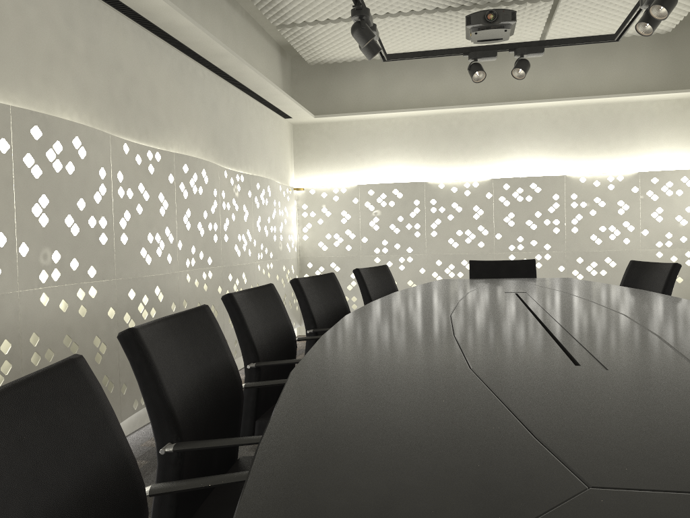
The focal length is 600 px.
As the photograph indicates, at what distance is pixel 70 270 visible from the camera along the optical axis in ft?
7.92

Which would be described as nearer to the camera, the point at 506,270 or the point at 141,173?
the point at 141,173

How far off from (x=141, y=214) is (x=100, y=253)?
14.7 inches

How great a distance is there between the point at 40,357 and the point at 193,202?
1.45 metres

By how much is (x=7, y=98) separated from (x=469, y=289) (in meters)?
2.07

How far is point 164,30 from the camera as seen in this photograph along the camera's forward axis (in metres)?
3.11

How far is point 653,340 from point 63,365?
124 centimetres

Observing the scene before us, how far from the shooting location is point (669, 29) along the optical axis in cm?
469

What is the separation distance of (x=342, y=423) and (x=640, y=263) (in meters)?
2.86

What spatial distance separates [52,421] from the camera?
730mm

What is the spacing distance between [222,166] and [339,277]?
1.94 meters

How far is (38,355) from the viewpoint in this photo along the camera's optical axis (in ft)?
7.49

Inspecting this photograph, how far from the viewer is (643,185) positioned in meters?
4.98

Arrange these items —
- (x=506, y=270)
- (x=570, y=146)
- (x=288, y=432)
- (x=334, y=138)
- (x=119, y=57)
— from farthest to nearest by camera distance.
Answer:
(x=334, y=138), (x=570, y=146), (x=506, y=270), (x=119, y=57), (x=288, y=432)

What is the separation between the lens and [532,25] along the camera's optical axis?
453 centimetres

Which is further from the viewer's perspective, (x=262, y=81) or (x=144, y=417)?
(x=262, y=81)

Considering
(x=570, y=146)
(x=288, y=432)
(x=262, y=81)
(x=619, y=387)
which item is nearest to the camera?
(x=288, y=432)

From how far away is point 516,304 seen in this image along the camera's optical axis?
2.19m

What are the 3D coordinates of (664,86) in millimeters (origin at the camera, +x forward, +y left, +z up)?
(5057, -2706, 1457)

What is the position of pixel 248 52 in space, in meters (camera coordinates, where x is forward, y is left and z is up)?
(4.58, 0.74, 1.58)

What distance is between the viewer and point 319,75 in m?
5.65

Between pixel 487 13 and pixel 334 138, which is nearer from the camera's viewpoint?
pixel 487 13

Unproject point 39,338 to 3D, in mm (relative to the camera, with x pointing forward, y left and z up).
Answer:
(2216, 1133, -296)
